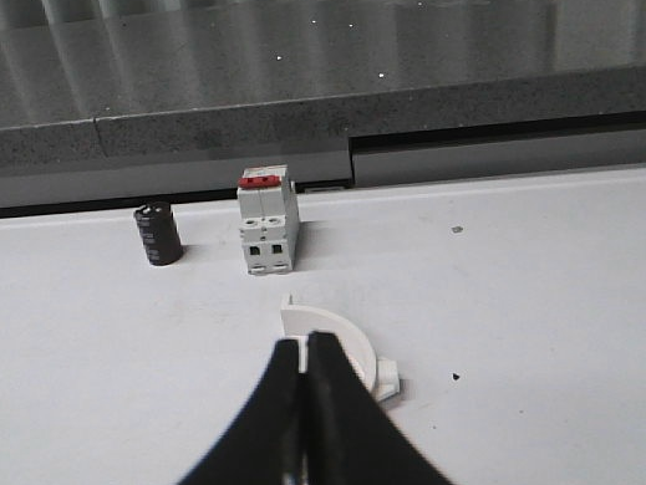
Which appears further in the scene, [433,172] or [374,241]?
[433,172]

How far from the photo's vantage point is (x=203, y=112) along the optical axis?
0.54m

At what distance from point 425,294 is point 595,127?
0.820ft

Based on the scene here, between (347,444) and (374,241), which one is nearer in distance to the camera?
(347,444)

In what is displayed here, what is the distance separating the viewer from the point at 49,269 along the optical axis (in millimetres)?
525

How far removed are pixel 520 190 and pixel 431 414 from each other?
10.69 inches

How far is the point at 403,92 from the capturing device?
0.52 meters

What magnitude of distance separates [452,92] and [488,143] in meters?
0.07

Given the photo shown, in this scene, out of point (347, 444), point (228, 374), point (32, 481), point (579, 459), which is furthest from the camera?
point (228, 374)

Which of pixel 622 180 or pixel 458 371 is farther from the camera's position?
pixel 622 180

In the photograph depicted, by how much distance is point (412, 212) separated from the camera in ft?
1.75

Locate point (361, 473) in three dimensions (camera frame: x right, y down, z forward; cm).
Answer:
(0.4, 2.6, 7.2)

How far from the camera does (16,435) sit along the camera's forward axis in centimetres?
36.2

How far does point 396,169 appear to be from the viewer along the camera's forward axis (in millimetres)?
581

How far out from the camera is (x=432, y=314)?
41.2 cm

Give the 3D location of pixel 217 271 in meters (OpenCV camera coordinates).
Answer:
(-0.085, 0.023, 0.489)

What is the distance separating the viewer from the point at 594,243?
1.512 ft

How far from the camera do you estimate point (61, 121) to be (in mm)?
560

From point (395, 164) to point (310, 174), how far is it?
81 millimetres

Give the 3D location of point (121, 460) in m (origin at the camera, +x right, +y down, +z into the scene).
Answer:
(-0.109, 0.118, 0.337)

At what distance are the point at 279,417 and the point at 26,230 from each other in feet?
1.92

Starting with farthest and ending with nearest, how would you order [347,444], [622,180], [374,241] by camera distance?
[622,180], [374,241], [347,444]

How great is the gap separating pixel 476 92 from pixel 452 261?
0.498ft
